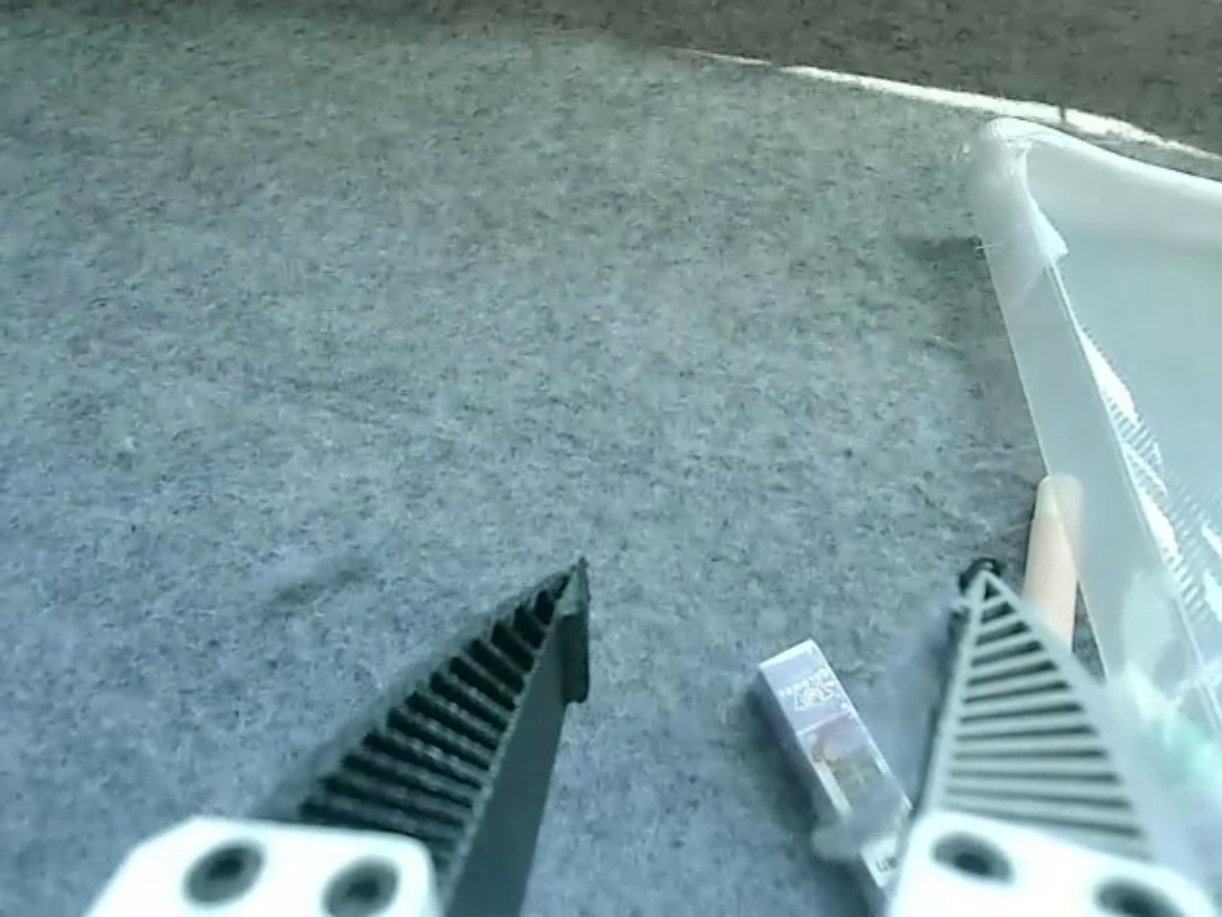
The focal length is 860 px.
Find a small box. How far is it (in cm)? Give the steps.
Position in the image: (833, 753)
Opposite edges: (810, 792), (878, 753)
Size in pixels = √((878 - 810)² + (792 - 753)²) = 78 px
Physical size ≈ 1.7 cm
Distance = focal length · physical size / size in pixels = 860 · 1.7 / 78 = 18.7 cm
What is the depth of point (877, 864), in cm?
17.7
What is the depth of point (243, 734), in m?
0.206
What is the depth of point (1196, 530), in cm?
23.7
